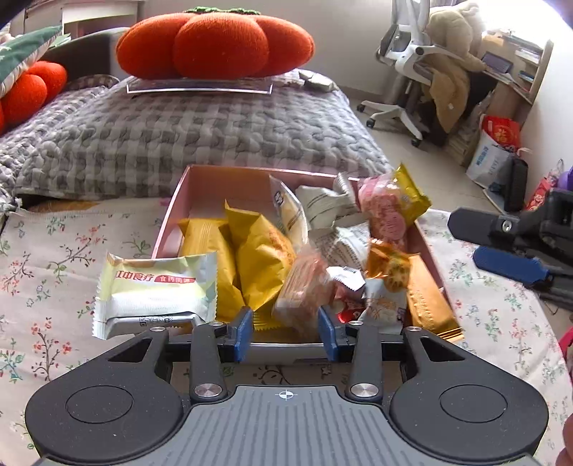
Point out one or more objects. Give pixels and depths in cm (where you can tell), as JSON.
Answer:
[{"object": "pale green-and-white packet", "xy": [154, 290], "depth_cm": 15.2}, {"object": "orange wafer pack", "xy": [304, 283], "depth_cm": 17.7}, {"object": "pink box", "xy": [201, 186], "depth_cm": 28.3}, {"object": "gold packet", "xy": [412, 194], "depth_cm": 24.7}, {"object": "floral cloth", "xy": [54, 258]}, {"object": "pink dotted pouch", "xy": [385, 212], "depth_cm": 24.7}]

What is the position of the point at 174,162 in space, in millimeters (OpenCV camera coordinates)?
(-130, -99, 281)

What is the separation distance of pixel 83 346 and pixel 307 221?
0.232 meters

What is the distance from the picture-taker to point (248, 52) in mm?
294

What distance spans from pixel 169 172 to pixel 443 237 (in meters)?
0.378

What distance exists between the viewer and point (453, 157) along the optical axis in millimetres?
1545

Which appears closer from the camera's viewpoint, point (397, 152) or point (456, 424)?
point (456, 424)

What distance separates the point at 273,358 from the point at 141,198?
0.242 meters

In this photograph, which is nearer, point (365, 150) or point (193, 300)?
point (193, 300)

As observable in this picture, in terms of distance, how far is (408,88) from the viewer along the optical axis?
1459 millimetres

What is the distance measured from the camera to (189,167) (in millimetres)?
270

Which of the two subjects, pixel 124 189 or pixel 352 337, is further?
pixel 124 189

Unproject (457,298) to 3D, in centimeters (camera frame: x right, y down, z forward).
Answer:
(20.3, 5.9, 26.8)

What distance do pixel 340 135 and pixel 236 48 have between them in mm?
189

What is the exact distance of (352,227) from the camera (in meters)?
0.243

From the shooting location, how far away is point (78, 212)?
0.245 m

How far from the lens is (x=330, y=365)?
7.78 inches

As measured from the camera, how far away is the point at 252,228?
212 millimetres
